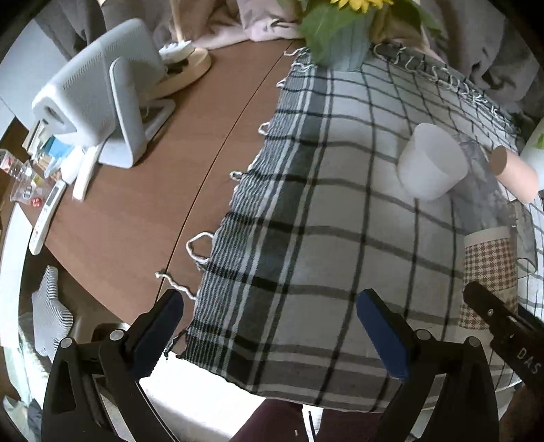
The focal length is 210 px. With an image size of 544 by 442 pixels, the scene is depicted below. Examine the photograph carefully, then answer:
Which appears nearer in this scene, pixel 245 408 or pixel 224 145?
pixel 224 145

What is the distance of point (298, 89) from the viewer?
27.2 centimetres

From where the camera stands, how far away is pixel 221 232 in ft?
0.65

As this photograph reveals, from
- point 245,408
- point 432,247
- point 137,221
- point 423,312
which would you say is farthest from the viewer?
point 245,408

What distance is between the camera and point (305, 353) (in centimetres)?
15.3

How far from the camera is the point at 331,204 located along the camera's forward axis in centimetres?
20.1

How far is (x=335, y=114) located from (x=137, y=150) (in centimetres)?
26.4

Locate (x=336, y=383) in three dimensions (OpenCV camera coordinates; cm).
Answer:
(5.7, 14.2, 13.9)

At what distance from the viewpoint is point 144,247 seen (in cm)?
20.4

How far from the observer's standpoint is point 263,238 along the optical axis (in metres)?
0.19

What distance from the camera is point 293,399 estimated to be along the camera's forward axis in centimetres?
13.7

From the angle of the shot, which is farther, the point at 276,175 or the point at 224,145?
the point at 224,145

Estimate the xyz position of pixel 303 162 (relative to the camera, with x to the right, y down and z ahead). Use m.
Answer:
(0.034, -0.063, 0.220)

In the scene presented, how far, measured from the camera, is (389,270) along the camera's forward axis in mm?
173

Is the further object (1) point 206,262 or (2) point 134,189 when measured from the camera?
(2) point 134,189

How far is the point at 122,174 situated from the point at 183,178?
115mm

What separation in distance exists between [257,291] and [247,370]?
74 mm

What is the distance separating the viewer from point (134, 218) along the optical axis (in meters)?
0.22

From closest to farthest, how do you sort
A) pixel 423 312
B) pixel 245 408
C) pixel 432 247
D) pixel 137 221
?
pixel 423 312 < pixel 432 247 < pixel 137 221 < pixel 245 408

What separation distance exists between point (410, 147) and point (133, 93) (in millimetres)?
310

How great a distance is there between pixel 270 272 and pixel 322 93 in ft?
0.85

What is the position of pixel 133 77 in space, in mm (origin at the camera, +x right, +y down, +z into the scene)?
(-162, -173, 166)

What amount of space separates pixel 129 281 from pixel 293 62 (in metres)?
0.42
